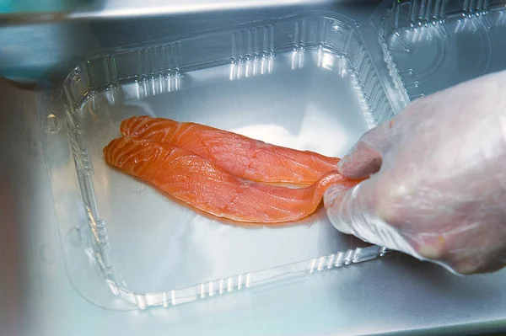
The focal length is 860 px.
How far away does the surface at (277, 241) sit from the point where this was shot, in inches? 18.3 in
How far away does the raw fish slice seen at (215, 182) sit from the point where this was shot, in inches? 18.5 in
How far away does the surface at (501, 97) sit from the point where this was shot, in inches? 14.5 in
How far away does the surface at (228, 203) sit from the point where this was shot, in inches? 18.4 in
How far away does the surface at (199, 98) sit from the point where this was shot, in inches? 20.1 in
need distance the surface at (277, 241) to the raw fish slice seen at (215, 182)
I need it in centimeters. 4.7 cm
